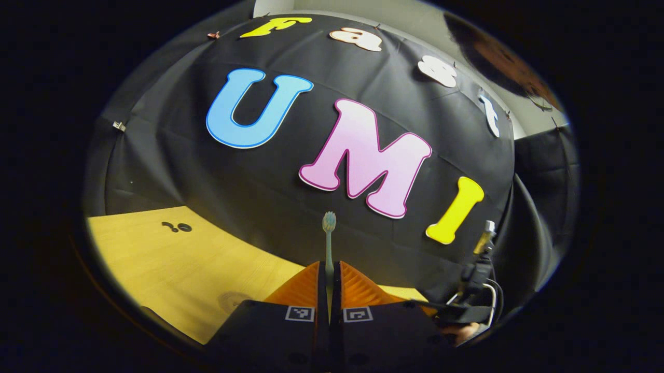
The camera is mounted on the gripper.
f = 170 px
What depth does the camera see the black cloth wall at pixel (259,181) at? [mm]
462 mm

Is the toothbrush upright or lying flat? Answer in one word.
Upright

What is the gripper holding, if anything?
A toothbrush

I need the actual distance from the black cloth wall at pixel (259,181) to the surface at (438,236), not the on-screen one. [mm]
680 mm

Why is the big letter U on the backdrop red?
The big letter U is actually blue, not red.

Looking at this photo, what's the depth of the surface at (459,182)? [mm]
492 mm

